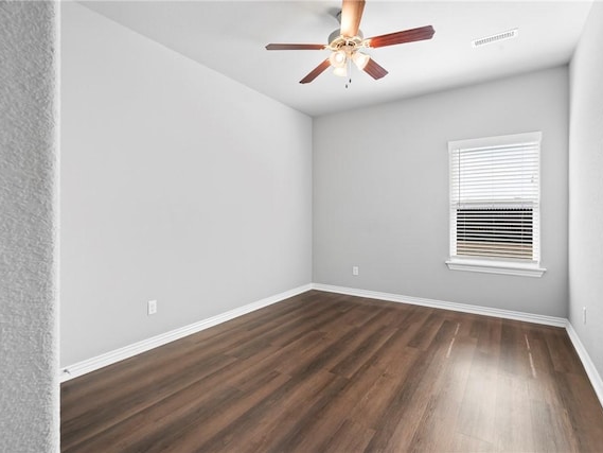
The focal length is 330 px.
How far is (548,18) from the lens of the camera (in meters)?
2.75

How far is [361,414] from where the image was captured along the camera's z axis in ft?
6.70

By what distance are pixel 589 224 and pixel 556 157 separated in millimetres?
1379

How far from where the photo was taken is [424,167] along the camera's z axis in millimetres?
4425

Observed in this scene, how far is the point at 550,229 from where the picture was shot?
3.67 metres

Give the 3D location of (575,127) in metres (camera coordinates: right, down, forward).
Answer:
(2.58, -0.93, 3.12)

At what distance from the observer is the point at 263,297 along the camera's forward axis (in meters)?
4.40

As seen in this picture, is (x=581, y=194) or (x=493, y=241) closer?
(x=581, y=194)

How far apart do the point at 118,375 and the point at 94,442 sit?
0.79m

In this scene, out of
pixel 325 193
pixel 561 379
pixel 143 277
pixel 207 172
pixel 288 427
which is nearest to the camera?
pixel 288 427

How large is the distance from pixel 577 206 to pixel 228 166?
3.53m

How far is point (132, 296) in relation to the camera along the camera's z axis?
2913 millimetres

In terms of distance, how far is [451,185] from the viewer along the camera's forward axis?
4238 mm

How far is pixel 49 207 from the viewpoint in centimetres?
38

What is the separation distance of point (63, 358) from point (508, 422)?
3016 mm

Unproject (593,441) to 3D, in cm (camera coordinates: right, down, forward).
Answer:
(159, 117, 180)

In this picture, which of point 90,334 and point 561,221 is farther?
point 561,221

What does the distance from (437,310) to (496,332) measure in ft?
2.74

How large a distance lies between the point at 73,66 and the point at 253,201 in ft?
7.34

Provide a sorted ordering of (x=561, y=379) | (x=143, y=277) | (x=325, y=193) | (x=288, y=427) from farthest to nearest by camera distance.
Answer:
(x=325, y=193) > (x=143, y=277) > (x=561, y=379) > (x=288, y=427)

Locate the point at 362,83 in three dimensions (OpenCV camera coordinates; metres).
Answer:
(0.74, -1.73, 4.00)

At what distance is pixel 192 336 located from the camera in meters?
3.31

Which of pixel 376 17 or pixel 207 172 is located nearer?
pixel 376 17
